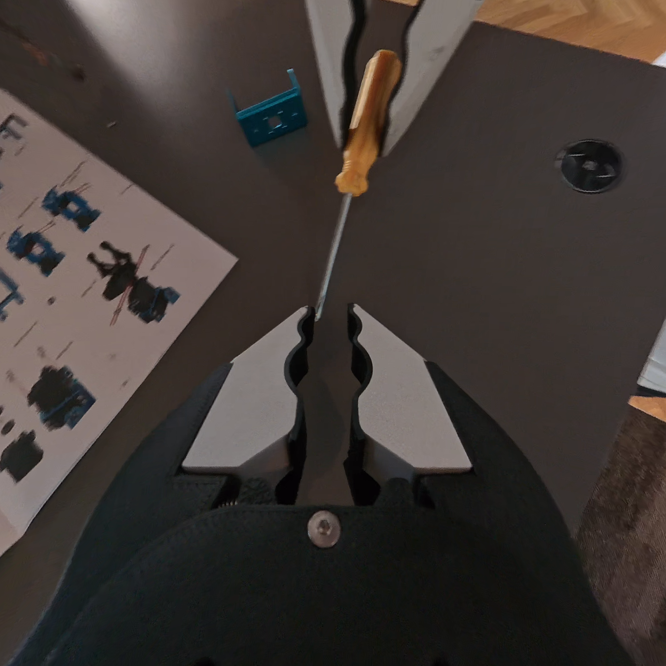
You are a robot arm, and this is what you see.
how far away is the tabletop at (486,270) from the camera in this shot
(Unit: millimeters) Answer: ~159mm
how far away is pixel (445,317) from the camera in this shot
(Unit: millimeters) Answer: ~158mm
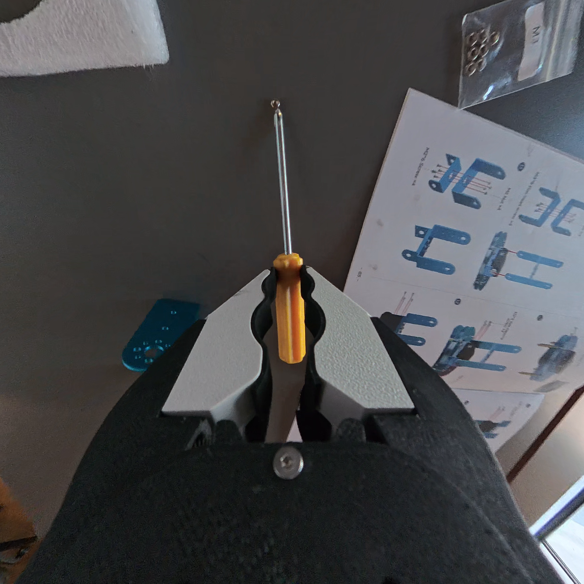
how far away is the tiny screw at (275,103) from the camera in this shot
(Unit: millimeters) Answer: ~124mm
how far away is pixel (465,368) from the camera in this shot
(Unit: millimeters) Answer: ~218mm
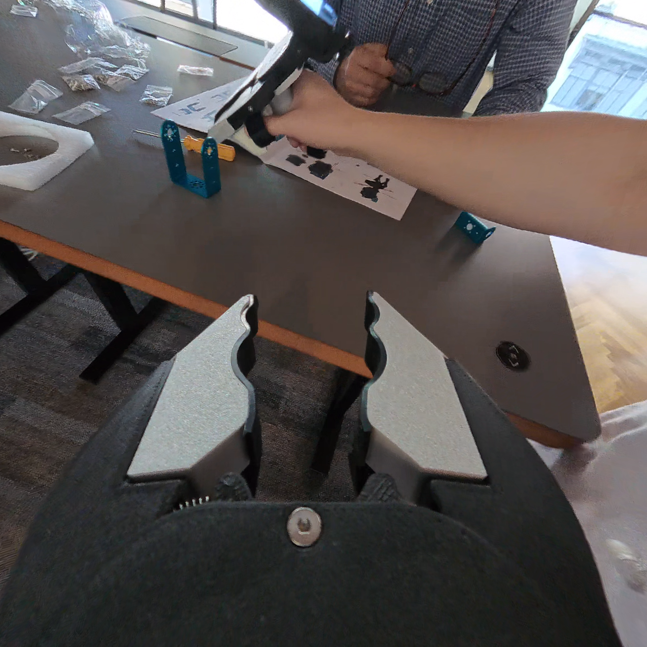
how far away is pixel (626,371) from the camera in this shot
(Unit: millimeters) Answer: ~1863mm
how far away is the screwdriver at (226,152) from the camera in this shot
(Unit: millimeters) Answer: ~393mm
